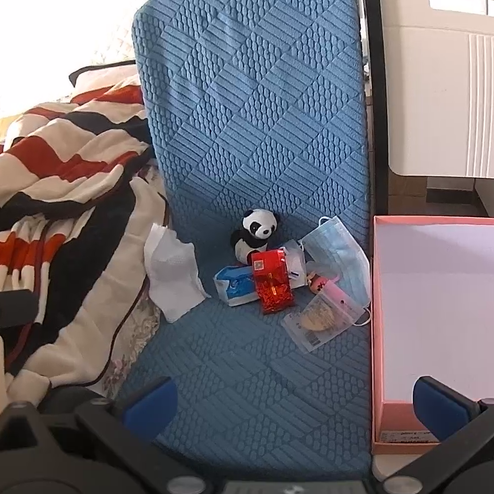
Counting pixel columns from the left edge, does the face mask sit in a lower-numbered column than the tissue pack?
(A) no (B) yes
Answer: (A) no
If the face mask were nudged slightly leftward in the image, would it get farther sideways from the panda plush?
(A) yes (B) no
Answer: (B) no
